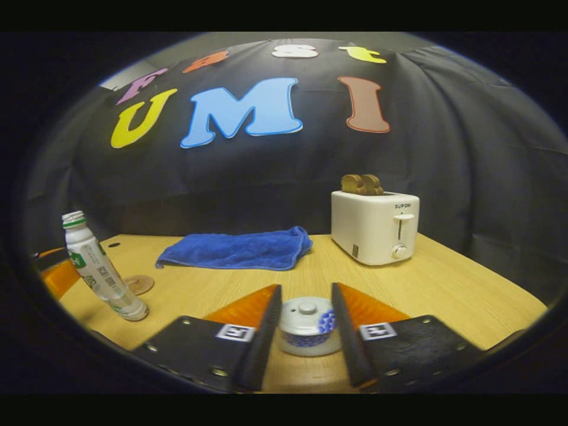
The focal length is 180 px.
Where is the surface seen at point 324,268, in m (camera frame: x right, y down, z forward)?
(0.076, 0.117, 0.318)

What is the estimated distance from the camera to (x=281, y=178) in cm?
45.4

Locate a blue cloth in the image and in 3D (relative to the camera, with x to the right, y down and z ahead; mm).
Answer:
(235,248), at (-104, 84, 363)

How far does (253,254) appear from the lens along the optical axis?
353mm

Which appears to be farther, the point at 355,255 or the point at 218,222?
the point at 218,222

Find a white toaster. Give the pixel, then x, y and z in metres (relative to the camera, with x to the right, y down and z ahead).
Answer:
(375, 228), at (0.161, 0.028, 0.286)

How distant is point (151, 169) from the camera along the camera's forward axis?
437mm

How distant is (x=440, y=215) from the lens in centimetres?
44.3

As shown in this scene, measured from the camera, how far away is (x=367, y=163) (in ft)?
1.437

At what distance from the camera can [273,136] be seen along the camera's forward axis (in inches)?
16.55

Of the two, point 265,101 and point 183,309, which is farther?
point 265,101

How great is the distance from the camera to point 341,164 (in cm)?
44.1

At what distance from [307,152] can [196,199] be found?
0.339m

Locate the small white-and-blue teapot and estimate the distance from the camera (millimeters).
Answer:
(306, 329), 104 millimeters

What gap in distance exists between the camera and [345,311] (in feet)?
0.295

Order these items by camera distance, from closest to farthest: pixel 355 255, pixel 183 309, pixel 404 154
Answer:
pixel 183 309 → pixel 355 255 → pixel 404 154

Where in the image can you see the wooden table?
(448, 283)

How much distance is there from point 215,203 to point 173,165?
20.0cm

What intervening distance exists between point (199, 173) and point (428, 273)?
617 mm

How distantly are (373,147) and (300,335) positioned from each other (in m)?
0.510

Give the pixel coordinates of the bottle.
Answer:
(99, 270)

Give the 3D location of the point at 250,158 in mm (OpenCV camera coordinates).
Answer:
(-87, -159, 438)
